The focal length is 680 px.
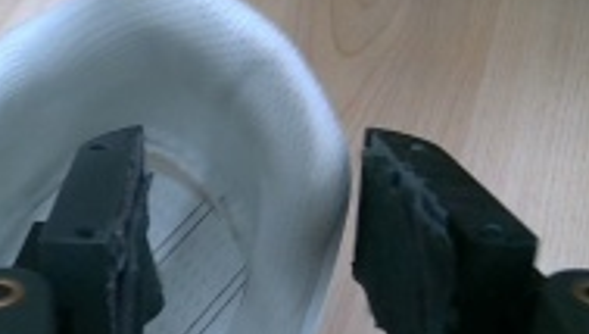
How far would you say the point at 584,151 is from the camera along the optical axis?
242 mm

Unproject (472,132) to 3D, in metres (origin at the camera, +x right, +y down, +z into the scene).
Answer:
(0.056, -0.011, 0.231)

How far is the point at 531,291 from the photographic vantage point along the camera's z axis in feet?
0.261

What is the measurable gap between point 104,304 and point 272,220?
3.7 centimetres

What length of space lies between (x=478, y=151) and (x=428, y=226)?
14.9 cm

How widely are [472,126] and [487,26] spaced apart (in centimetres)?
4.1

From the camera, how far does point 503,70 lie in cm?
24.4

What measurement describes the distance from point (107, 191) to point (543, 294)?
0.051m

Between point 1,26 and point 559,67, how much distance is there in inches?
7.39

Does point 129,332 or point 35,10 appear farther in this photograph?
point 35,10

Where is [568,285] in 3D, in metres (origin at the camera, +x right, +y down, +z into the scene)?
(0.029, 0.013, 0.077)

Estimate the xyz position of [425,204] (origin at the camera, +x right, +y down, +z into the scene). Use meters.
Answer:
(0.016, 0.005, 0.090)

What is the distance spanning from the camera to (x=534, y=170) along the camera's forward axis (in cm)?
23.3

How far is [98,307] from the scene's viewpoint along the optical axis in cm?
7.3

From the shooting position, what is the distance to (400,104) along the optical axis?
22.6 centimetres

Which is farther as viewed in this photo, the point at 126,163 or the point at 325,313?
the point at 325,313

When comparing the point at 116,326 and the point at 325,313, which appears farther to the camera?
the point at 325,313

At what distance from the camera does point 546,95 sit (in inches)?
9.68

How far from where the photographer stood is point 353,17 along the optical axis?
23.3 cm

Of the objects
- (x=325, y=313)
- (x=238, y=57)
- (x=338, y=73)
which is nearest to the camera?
(x=238, y=57)

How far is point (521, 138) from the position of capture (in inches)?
9.30

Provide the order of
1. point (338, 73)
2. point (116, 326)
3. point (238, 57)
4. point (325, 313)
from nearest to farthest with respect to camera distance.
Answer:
point (116, 326) → point (238, 57) → point (325, 313) → point (338, 73)

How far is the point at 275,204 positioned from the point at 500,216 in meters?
0.033
